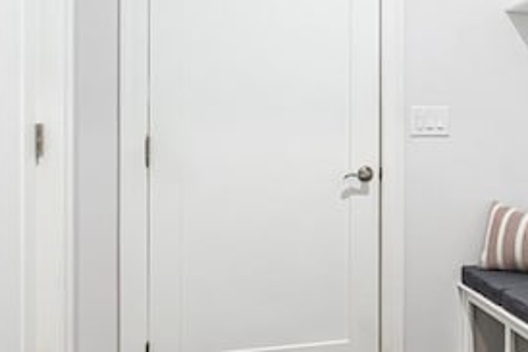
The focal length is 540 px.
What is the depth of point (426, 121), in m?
2.438
